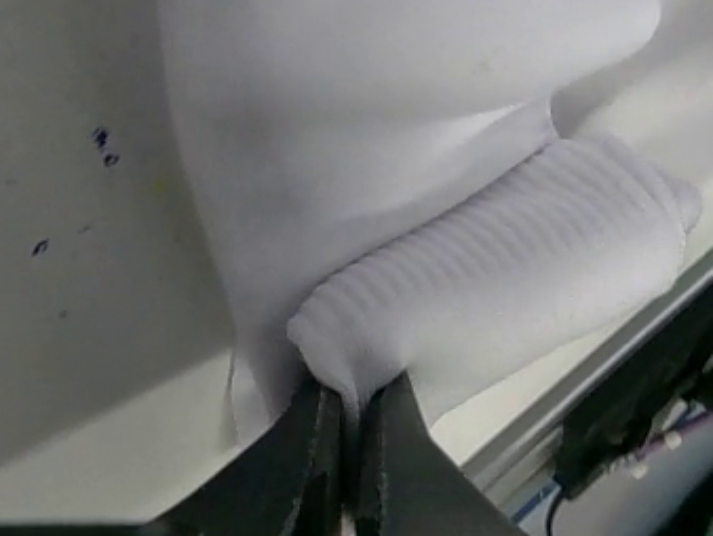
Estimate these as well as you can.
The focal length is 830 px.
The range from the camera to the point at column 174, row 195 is 12.2 cm.
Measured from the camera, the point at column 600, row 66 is 15.2 cm away.
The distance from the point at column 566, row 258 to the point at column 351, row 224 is 4.0 cm.
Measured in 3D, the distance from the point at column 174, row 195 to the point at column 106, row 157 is 1.4 cm.
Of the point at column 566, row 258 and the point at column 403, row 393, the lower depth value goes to the point at column 403, row 393.
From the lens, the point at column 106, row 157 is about 11.0 cm away.
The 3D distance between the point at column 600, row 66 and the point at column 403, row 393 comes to 7.4 cm.
